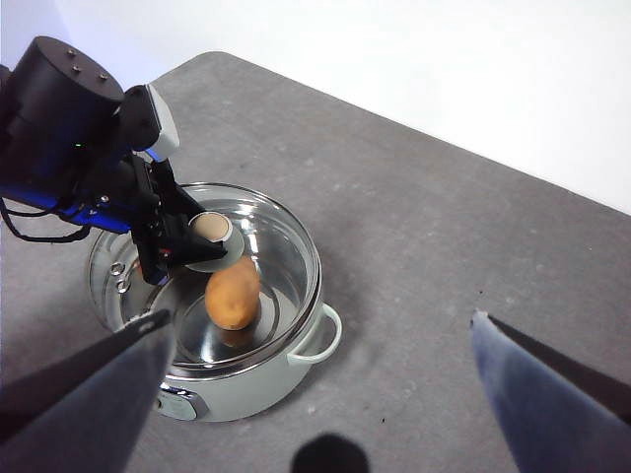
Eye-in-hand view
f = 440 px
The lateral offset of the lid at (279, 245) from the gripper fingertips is 5.4cm left.
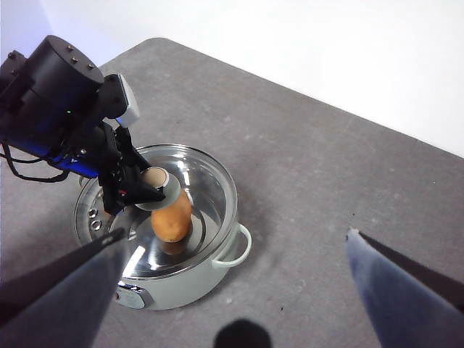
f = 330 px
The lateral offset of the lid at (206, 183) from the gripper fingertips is 5.2cm left.
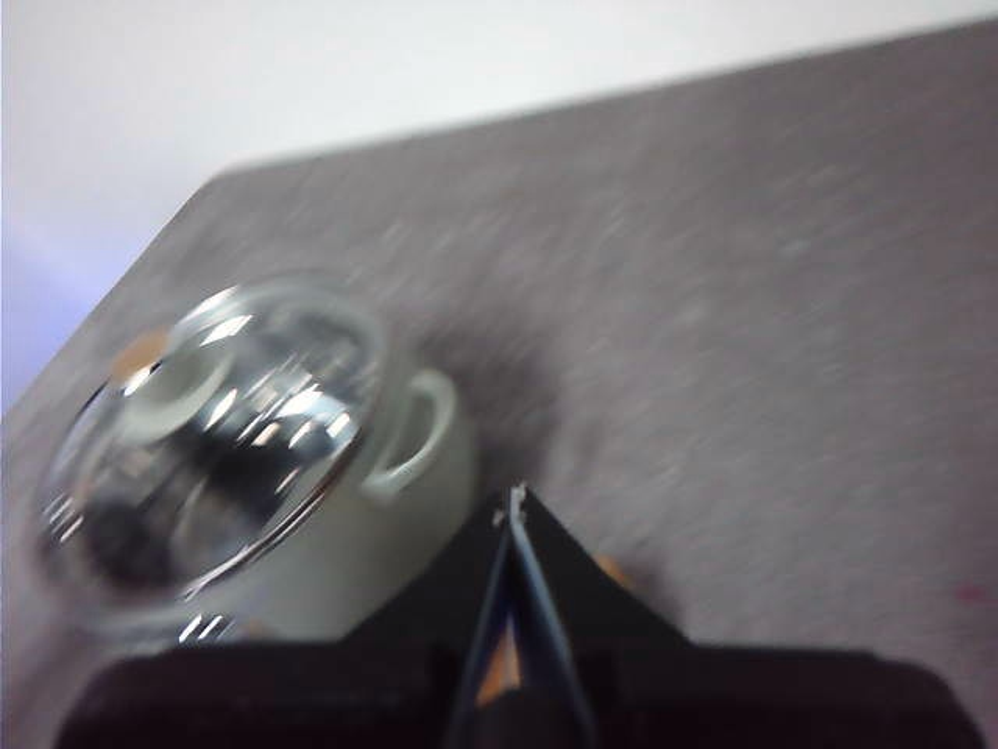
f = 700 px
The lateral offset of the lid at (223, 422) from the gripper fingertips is 20.5cm left.
